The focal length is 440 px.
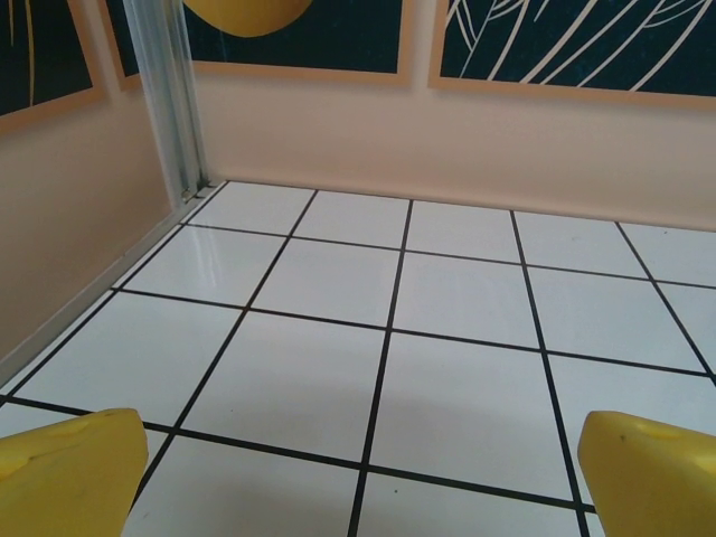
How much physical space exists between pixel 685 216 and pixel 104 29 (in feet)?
1.900

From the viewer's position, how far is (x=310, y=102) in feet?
1.512

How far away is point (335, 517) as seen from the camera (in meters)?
0.194

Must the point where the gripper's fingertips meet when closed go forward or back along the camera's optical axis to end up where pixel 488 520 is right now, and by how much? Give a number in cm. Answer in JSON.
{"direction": "forward", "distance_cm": 10.0}

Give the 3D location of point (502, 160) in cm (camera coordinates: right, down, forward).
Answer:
(15.1, -11.4, 45.4)

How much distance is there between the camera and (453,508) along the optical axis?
198mm

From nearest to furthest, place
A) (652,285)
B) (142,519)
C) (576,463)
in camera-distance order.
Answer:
(142,519)
(576,463)
(652,285)

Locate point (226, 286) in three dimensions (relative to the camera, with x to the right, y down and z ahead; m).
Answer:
(-0.096, 0.012, 0.330)

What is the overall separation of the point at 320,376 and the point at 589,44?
0.373 metres

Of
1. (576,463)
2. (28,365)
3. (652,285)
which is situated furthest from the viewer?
(652,285)

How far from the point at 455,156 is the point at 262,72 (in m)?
0.218

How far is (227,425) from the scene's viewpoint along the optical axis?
0.759 ft

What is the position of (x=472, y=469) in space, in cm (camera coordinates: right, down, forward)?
(5.7, 9.7, 21.4)

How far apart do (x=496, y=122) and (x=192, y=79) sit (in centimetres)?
31.7

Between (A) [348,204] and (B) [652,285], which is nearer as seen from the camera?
(B) [652,285]

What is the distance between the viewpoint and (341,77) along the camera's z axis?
1.455ft

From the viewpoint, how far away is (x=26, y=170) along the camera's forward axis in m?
0.316

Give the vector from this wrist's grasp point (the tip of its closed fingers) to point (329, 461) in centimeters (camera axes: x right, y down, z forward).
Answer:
(-1.4, 5.9, 12.2)

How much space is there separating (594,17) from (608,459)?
16.63 inches

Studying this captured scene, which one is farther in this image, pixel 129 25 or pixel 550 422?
pixel 129 25

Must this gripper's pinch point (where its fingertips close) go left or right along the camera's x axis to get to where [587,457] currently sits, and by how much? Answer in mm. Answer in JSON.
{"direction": "right", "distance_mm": 47}

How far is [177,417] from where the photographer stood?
0.235 m

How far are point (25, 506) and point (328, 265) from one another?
0.298m

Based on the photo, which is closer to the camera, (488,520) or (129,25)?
(488,520)

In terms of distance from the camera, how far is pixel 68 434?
77 mm

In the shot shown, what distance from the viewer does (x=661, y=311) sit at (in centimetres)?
31.8

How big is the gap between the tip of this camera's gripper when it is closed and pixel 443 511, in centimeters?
13.3
